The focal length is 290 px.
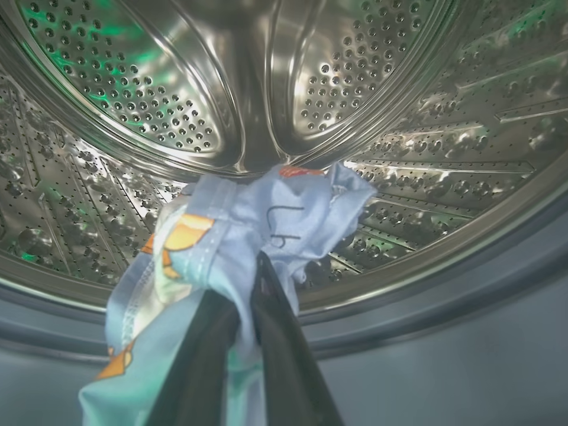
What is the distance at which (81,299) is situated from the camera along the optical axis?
147 millimetres

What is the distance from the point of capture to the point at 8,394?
102 millimetres

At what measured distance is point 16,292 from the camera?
4.91 inches

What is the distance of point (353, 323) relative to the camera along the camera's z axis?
0.169m

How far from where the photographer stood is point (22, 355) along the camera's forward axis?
0.378 feet

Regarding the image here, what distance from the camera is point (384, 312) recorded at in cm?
16.7

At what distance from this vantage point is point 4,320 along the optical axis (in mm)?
115

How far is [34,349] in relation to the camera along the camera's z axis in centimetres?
12.0
